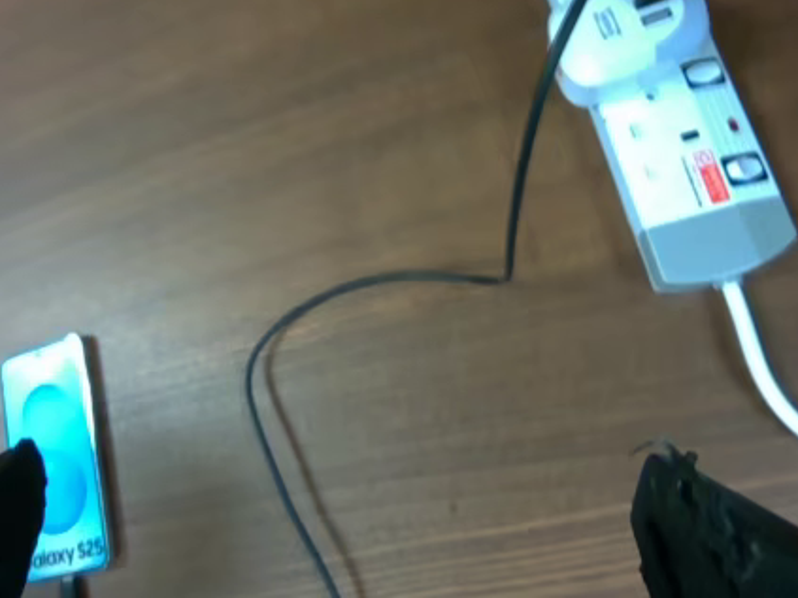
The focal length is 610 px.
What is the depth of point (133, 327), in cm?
40.3
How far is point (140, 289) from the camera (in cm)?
40.8
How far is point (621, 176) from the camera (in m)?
0.318
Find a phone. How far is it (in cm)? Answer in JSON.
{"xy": [42, 378], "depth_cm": 40.5}
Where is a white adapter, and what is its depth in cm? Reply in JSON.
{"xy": [642, 72], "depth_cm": 29.8}
